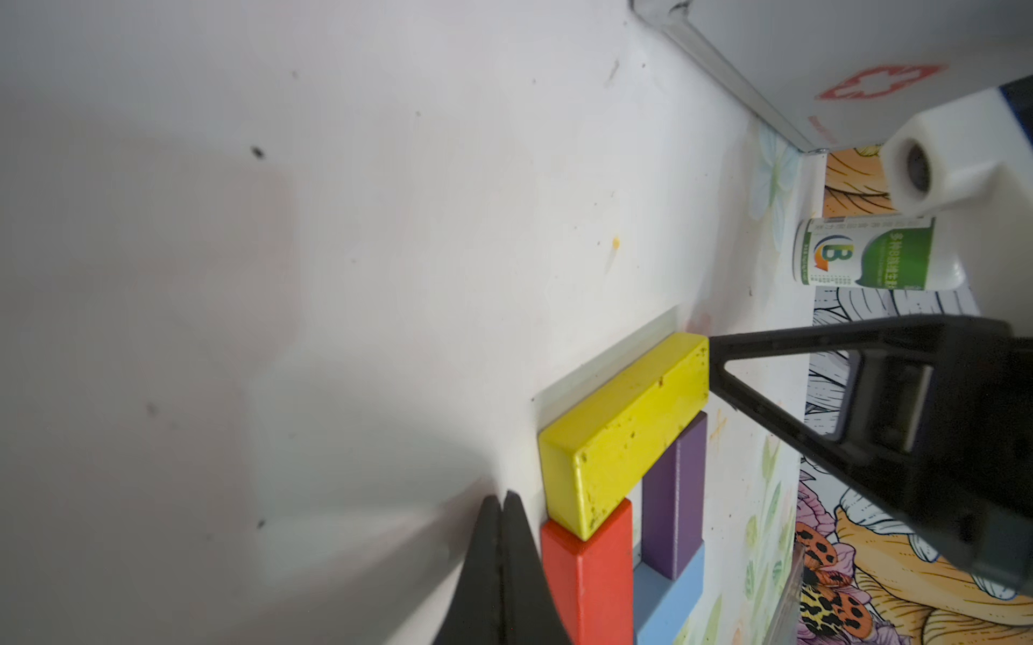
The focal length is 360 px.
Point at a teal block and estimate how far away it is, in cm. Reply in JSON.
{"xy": [665, 599], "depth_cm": 14.9}
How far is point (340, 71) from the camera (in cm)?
6.5
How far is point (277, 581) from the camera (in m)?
0.068
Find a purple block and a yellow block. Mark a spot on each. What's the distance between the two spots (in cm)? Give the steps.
Purple block: at (672, 482), depth ≈ 14.4 cm
Yellow block: at (600, 446), depth ≈ 10.4 cm
Offset across the image ≈ 4.8 cm
Depth offset = 14.4 − 10.4 = 4.0 cm
Straight-line distance = √(offset across the image² + depth offset²) = √(4.8² + 4.0²) = 6.2 cm
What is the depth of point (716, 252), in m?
0.186
